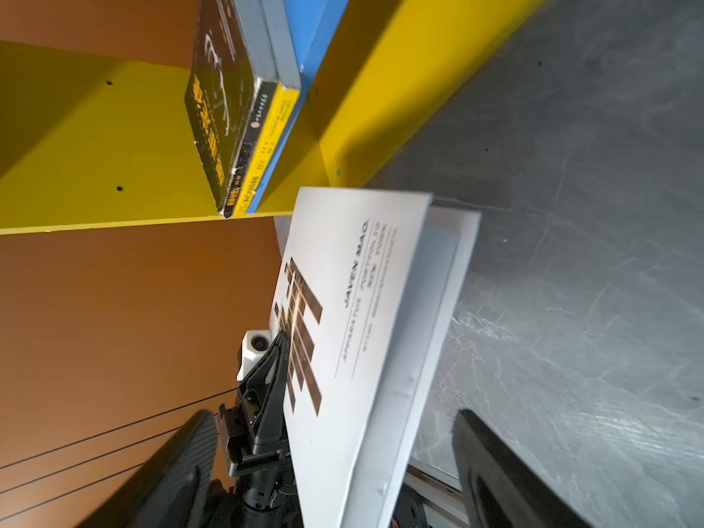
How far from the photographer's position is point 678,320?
0.553 feet

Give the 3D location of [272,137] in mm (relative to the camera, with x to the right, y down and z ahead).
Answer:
(-62, -92, 223)

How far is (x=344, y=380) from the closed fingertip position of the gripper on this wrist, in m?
0.051

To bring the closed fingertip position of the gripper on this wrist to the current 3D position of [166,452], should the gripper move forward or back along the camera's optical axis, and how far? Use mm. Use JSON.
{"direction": "back", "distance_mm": 23}

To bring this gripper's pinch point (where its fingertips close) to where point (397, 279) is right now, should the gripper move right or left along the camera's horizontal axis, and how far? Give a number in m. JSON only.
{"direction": "right", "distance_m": 0.024}

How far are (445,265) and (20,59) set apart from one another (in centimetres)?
46.7

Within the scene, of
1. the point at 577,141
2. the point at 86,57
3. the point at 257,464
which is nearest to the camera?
the point at 577,141

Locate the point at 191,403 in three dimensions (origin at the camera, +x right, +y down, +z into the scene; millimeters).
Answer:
(-344, 277, 616)

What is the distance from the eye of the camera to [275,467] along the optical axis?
0.256 m

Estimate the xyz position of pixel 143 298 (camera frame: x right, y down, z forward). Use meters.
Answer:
(-0.447, 0.068, 0.605)

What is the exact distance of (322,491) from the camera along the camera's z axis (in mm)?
152

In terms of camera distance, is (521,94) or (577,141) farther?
(521,94)

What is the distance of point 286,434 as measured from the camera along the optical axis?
0.252 meters

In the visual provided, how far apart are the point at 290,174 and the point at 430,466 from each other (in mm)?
380

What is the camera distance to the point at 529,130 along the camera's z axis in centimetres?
21.4

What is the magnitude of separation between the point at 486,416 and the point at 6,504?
760 mm

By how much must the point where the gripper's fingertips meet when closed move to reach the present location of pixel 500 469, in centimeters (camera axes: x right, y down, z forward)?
(4.2, -0.4, -2.3)

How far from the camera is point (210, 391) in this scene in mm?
637

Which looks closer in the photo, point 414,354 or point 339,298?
point 414,354

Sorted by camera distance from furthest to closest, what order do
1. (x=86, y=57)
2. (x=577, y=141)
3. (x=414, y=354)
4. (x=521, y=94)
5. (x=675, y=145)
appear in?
1. (x=86, y=57)
2. (x=521, y=94)
3. (x=577, y=141)
4. (x=675, y=145)
5. (x=414, y=354)

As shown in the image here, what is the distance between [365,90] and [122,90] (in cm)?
28.6

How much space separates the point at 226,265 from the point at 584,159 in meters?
0.679

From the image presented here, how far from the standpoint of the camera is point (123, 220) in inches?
11.58

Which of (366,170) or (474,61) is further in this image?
(366,170)

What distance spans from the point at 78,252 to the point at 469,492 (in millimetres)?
764

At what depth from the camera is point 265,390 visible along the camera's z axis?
276 millimetres

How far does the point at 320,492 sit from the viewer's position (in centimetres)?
15.4
